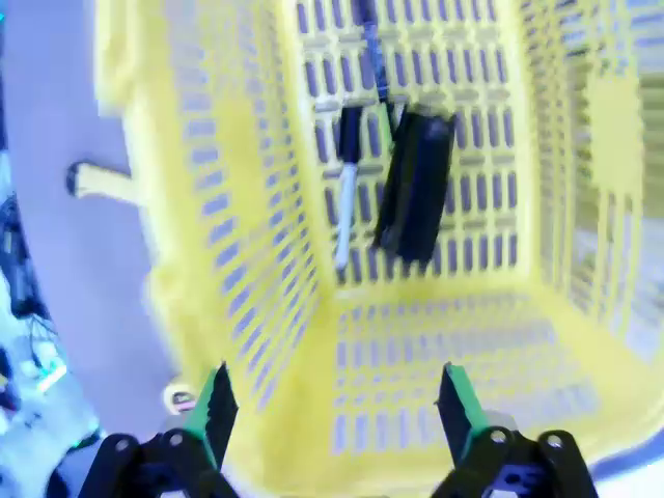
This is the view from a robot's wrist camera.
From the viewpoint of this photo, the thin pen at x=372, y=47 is 257 mm away.
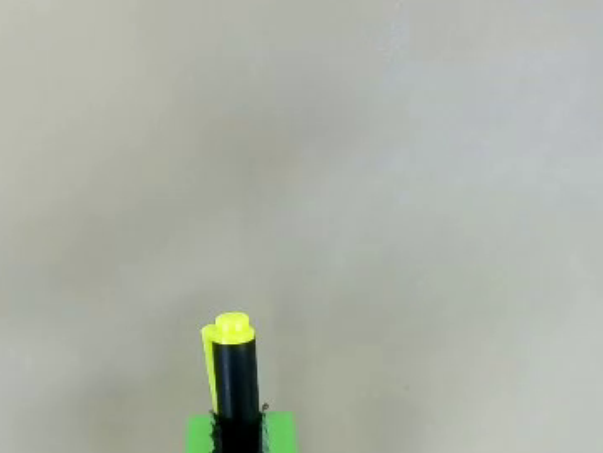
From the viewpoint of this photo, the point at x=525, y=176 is 197 mm away.
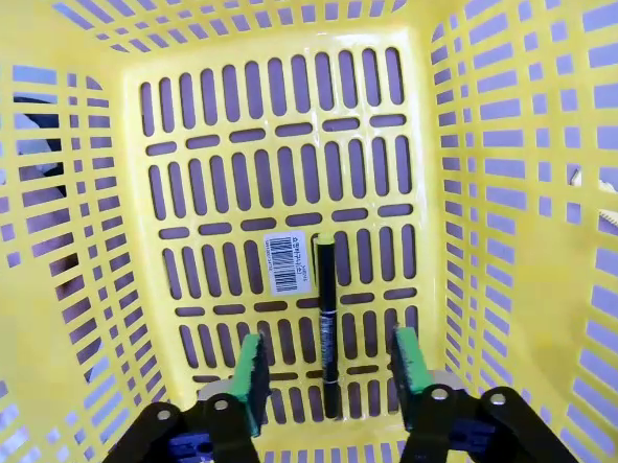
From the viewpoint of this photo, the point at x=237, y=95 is 212 mm away.
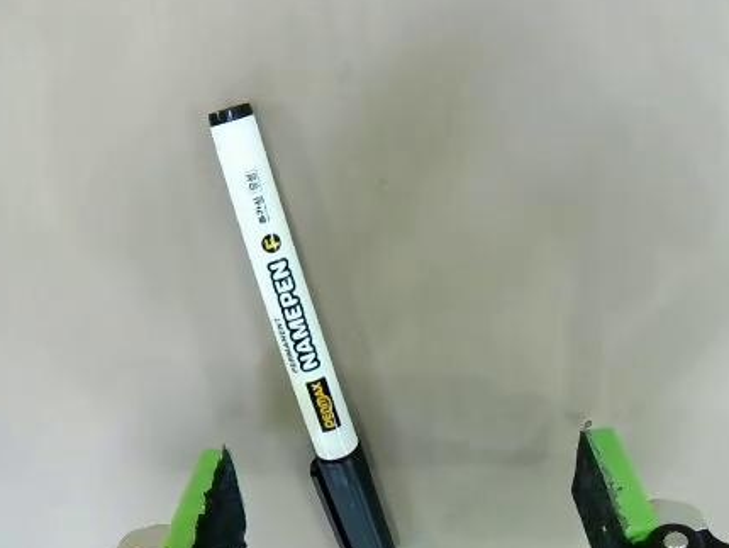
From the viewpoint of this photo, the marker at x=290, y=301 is 140 mm away.
